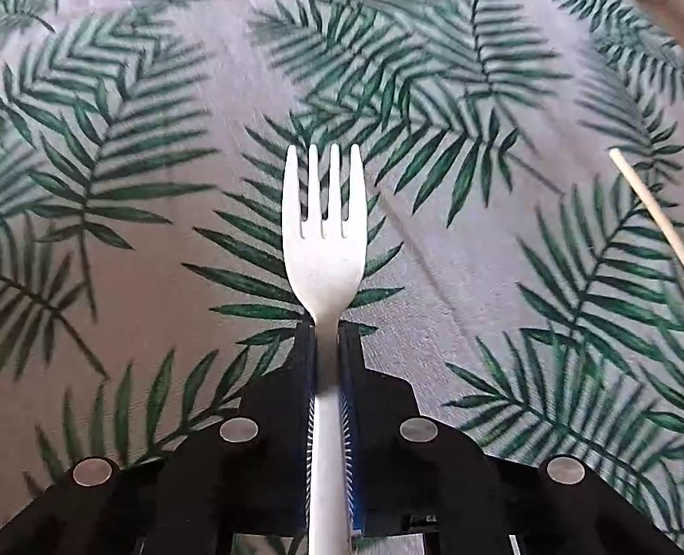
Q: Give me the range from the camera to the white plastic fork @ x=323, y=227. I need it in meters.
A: Somewhere near 0.140 m.
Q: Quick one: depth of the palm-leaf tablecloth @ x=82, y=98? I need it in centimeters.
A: It's 20.0 cm away.
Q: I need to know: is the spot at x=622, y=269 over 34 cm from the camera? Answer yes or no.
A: no
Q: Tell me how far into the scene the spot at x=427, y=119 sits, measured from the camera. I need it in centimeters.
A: Depth: 21.0 cm.
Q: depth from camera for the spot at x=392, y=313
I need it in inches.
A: Somewhere near 6.9 in.
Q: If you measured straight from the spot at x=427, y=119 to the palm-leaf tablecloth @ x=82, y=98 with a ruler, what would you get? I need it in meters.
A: Estimated: 0.172 m.
